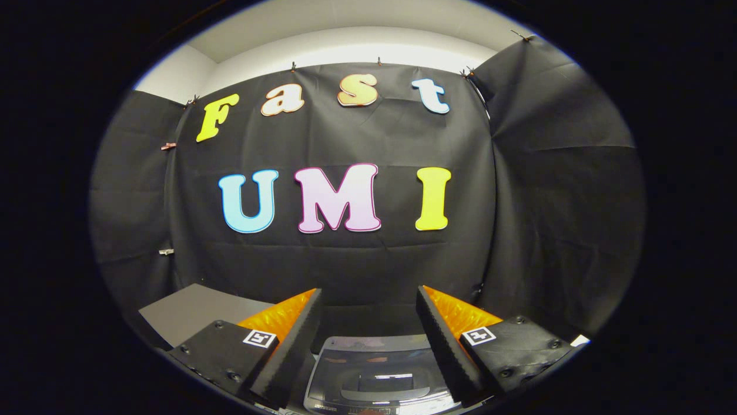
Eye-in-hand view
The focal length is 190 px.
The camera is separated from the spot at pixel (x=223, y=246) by 736 millimetres.
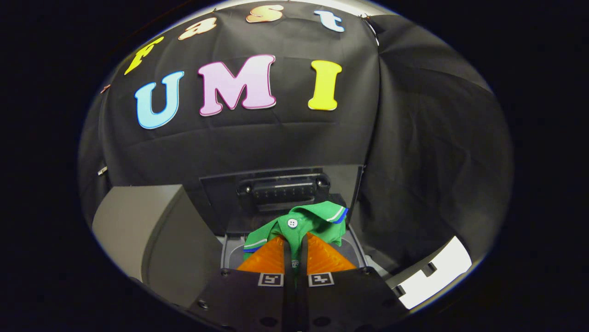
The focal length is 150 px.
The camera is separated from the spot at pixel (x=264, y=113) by 608 millimetres.
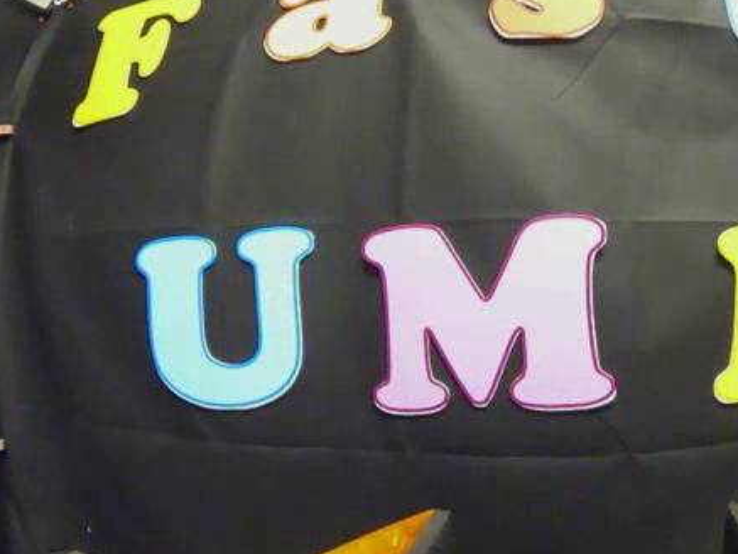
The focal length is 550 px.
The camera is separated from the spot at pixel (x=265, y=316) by 842 millimetres.
